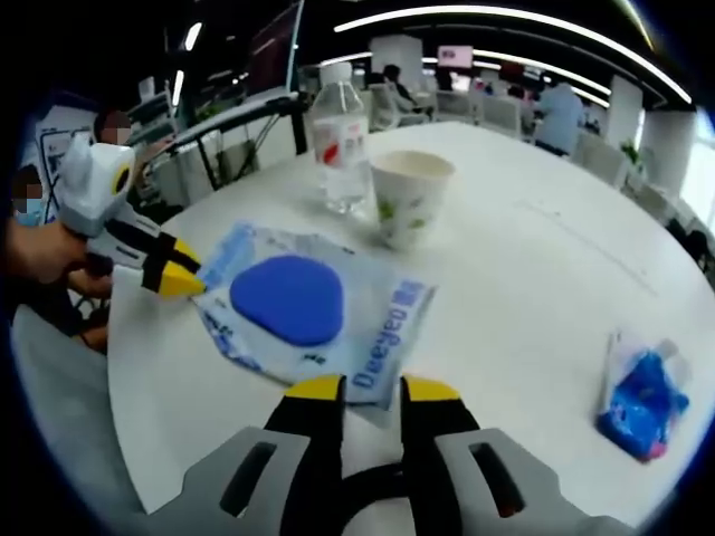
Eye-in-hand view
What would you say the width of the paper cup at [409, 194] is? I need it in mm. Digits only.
57

